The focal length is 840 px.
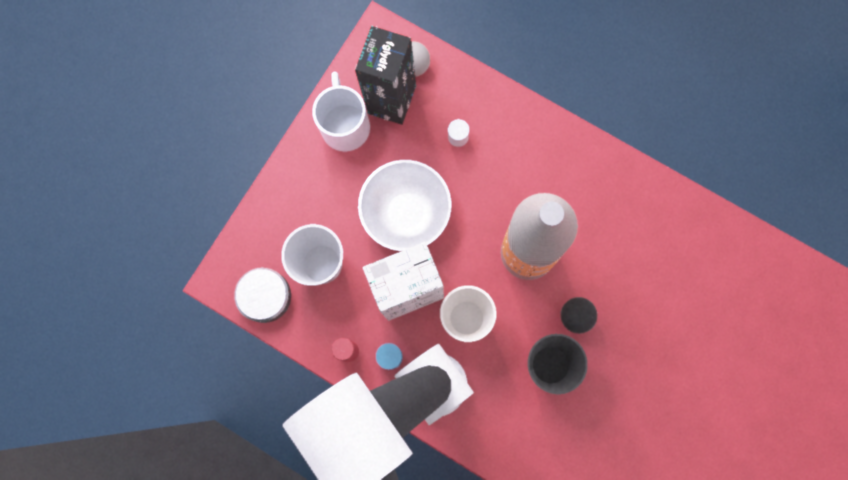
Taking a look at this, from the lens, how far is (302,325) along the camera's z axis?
1.340 m

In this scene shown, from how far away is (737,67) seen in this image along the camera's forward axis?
7.262 ft

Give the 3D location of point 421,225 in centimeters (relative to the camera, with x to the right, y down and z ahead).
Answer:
(-0.4, -2.3, 135.8)

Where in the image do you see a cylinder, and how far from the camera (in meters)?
[345,350], 1.253 meters

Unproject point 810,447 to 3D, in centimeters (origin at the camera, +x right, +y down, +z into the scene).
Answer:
(59.0, 31.7, 128.7)

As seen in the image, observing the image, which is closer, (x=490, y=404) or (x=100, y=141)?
(x=490, y=404)

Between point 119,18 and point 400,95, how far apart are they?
1.336 metres

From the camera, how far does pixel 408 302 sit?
120.3 cm

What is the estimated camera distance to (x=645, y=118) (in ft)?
7.206

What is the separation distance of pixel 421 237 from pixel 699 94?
1.187 metres

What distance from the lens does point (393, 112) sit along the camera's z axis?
52.74 inches

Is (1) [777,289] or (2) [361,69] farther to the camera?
(1) [777,289]

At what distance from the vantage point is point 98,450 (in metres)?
1.326

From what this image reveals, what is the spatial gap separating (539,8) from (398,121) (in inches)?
40.82

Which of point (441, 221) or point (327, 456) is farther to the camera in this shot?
point (441, 221)

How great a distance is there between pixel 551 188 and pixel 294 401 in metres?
1.023

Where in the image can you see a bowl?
(404, 205)

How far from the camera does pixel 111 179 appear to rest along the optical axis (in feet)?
7.242

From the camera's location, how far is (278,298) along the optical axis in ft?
4.309
